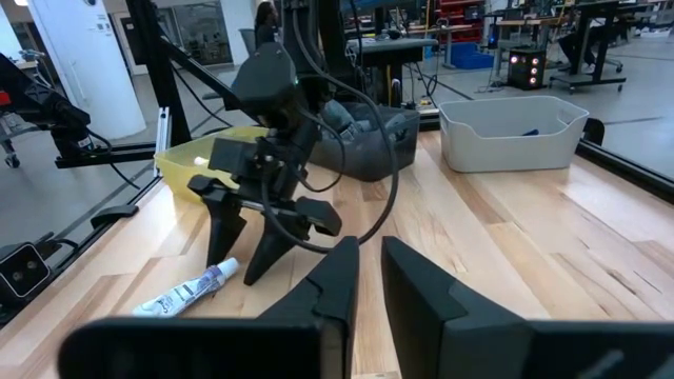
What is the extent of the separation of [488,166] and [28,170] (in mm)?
4602

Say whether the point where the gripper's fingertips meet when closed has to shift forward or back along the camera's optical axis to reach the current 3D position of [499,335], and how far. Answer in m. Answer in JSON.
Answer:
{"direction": "back", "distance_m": 0.067}

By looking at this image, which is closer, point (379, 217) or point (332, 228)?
point (332, 228)

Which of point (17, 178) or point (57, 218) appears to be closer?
point (57, 218)

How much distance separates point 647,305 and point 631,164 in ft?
0.920

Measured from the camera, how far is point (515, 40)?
187.00 inches

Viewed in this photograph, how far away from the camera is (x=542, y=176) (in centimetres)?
49.9

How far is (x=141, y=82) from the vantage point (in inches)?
208.87

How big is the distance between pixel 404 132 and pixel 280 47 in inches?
10.49

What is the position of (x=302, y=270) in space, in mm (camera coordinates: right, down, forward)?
(-36, 82, 362)

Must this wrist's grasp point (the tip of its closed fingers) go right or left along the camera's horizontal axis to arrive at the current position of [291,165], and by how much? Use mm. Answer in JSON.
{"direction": "left", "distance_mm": 60}

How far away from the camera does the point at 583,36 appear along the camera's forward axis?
4032 millimetres

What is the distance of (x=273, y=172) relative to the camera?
0.348m

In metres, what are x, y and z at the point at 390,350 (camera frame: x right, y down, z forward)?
(0.041, 0.123, 0.265)

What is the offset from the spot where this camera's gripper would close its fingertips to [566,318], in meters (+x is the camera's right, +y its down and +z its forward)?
(0.175, 0.084, 0.166)

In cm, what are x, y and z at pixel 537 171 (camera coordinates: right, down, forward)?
(30.5, -3.2, 51.8)

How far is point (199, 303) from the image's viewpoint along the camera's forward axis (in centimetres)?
32.9

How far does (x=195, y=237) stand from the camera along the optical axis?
440 millimetres

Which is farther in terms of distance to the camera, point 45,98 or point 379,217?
point 45,98

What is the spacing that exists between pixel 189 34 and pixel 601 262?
5.561 meters

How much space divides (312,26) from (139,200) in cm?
39.1

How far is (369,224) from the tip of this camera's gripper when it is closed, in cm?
32.3

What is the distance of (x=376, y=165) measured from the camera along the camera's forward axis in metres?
0.523

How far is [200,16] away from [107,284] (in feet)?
17.557

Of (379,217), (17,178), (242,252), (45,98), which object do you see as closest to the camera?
(242,252)

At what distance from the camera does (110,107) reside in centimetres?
384.0

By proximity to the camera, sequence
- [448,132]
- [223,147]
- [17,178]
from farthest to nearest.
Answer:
[17,178], [448,132], [223,147]
